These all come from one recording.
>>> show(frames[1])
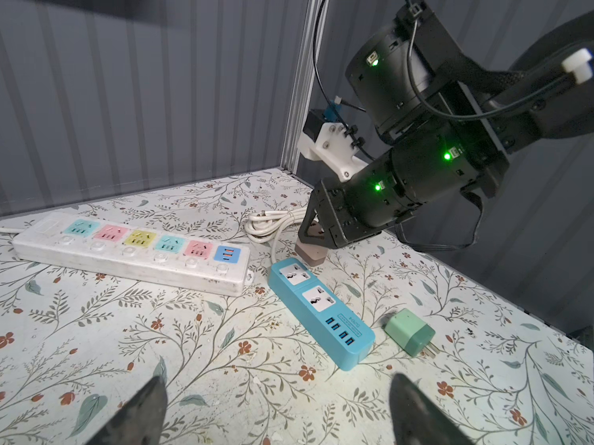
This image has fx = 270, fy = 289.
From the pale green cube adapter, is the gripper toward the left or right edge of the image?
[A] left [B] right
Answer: [A] left
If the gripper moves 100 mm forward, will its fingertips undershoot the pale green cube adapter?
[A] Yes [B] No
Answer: [A] Yes
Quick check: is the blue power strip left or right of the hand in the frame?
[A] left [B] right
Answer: [B] right
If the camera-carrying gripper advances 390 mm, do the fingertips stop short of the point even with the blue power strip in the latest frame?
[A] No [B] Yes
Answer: [A] No
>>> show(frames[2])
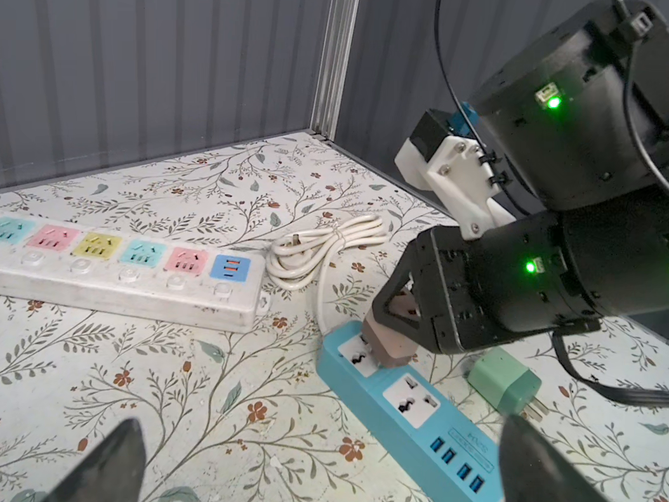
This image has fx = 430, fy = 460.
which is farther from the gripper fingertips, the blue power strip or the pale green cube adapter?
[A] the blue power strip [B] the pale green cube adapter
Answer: [B] the pale green cube adapter
